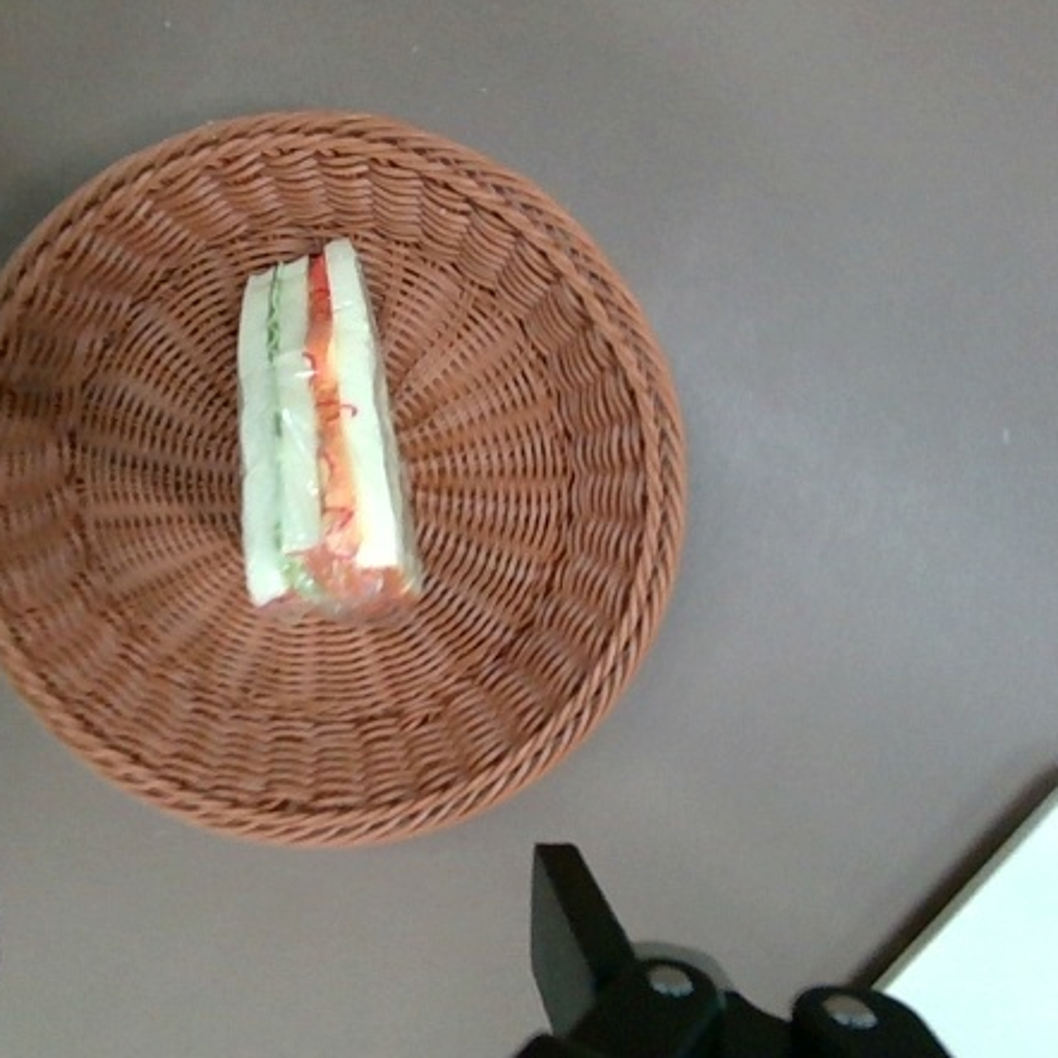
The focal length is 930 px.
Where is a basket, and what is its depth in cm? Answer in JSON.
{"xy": [558, 604], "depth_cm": 40.6}
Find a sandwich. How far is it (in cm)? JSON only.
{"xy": [321, 439], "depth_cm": 31.2}
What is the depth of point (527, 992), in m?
0.46
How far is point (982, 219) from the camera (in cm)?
38.9
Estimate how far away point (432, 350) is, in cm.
38.9
